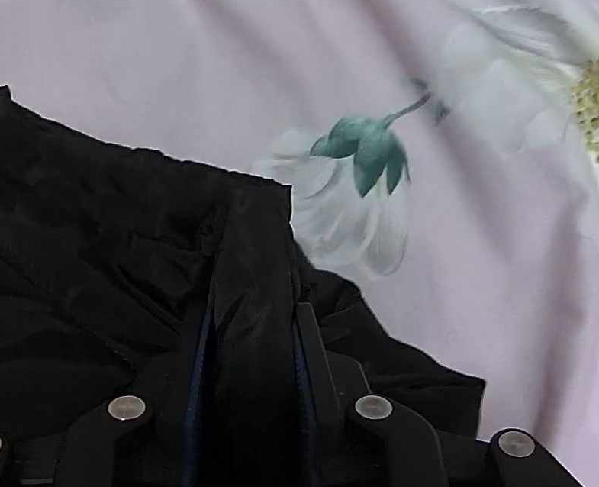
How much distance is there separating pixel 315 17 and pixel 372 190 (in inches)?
3.05

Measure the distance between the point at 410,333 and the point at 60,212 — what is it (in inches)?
4.78

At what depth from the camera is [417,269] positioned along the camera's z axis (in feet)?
0.511

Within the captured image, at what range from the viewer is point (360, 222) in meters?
0.160

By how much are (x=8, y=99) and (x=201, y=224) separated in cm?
10.7

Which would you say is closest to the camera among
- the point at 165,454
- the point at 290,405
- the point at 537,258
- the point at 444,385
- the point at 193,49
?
the point at 165,454

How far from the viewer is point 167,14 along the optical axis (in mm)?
178

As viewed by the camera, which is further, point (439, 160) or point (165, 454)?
point (439, 160)

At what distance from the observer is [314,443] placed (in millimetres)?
76

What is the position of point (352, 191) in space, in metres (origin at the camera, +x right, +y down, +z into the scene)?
(0.018, -0.018, 0.163)

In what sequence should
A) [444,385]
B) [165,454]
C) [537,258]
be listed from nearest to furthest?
1. [165,454]
2. [444,385]
3. [537,258]

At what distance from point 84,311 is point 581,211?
167 mm

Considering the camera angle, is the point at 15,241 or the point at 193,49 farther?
the point at 193,49

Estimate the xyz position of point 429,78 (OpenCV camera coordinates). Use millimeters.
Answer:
(49, -60, 162)

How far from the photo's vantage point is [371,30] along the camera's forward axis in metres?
0.174

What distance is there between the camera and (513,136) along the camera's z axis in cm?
15.1

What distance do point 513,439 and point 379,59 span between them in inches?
5.71

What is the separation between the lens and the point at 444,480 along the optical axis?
64mm

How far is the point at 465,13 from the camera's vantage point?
16.4 centimetres

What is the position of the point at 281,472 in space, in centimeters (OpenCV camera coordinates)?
(-0.3, 5.4, 10.1)

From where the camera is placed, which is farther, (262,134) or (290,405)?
(262,134)

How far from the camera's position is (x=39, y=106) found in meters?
0.166

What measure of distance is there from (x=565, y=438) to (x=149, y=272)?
14.8 centimetres
